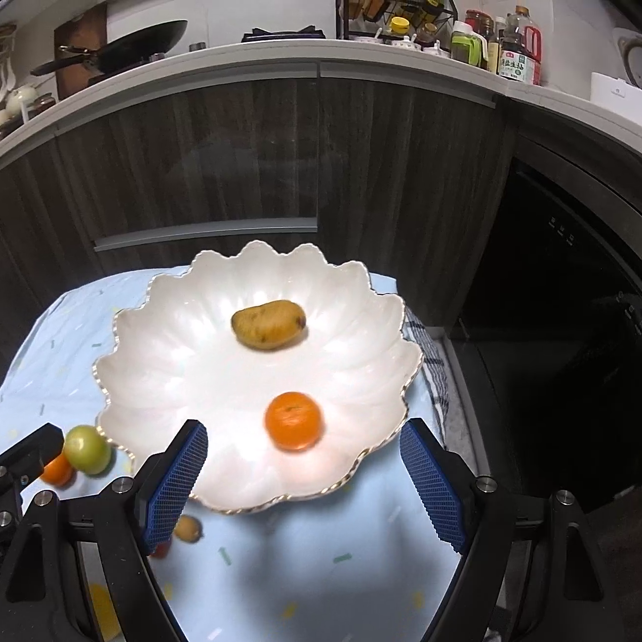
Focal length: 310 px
> Determine the physical width of the orange located at (293, 420). Measure in meters.
0.046 metres.
> Can you tell how far the white scalloped bowl located at (161, 376) is from the camera (meters)?
0.282 metres.
> what depth is the small tan fruit located at (186, 529) at
Measure in meters.
0.188 metres.
> Could you check which is nearer to the camera, the green fruit located at (88, 448) or the brown oval fruit located at (268, 325)?
The green fruit.
